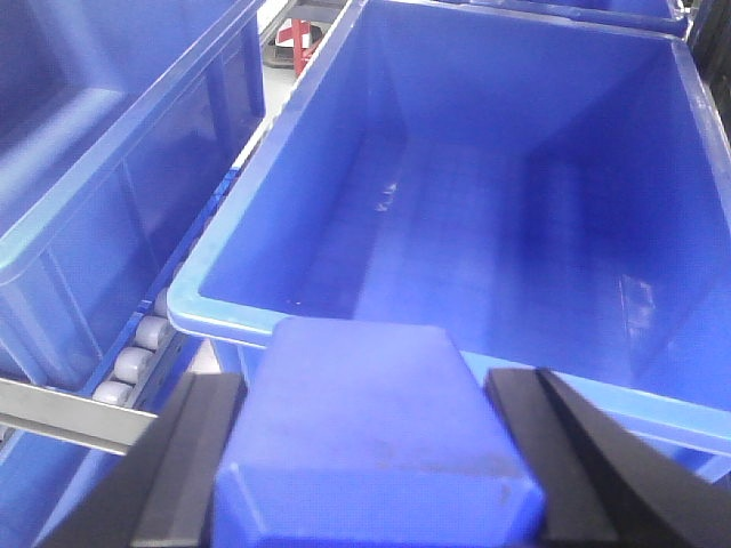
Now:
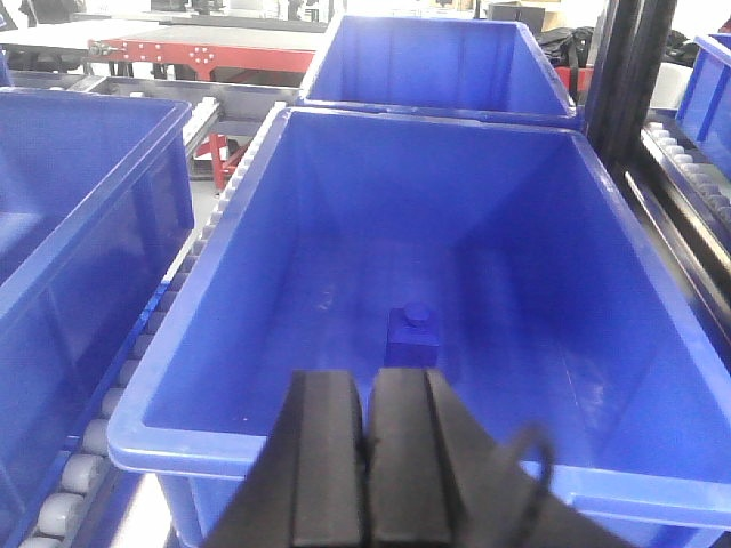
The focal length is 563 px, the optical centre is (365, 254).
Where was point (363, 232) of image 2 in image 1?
[432, 134]
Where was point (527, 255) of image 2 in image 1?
[602, 171]
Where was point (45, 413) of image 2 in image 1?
[121, 277]
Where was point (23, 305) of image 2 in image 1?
[100, 176]
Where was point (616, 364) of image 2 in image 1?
[672, 291]
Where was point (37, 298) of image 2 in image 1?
[113, 171]
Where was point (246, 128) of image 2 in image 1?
[325, 14]
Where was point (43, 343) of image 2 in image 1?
[120, 213]
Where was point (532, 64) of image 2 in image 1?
out of view
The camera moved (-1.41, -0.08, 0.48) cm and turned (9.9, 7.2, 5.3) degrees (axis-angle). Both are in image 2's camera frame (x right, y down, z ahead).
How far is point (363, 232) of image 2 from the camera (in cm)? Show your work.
Match in image 1: (432, 134)
Lens distortion: small
With the camera's turn undone = (432, 134) rotated by (-9.9, -7.2, -5.3) degrees = (354, 231)
Disparity in x = 354 - 363 = -9 px, too small to triangulate
Estimated depth ~ 73.3 cm
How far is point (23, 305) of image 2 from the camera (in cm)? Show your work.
Match in image 1: (100, 176)
Lens distortion: small
With the camera's turn undone = (100, 176) rotated by (-9.9, -7.2, -5.3) degrees = (7, 302)
Disparity in x = 7 - 23 = -16 px
Pixels from centre = 7 - 365 = -358 px
Depth = (focal length * move right - pixels from centre * move ahead) / disparity = (563 * (-1.41) - (-358) * 0.48) / (-16) = (-793.83 - (-171.84)) / (-16) = -621.99 / (-16) = 38.9 cm
